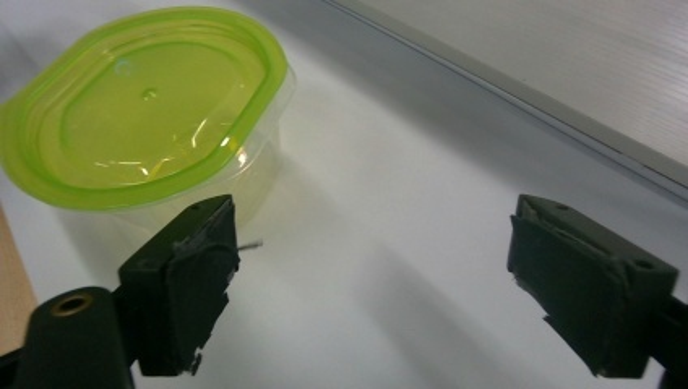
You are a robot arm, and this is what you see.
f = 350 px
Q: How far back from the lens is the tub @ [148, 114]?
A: 139 millimetres.
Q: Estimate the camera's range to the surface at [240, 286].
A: 157 millimetres.
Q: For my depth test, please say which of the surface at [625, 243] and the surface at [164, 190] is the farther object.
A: The surface at [164, 190].
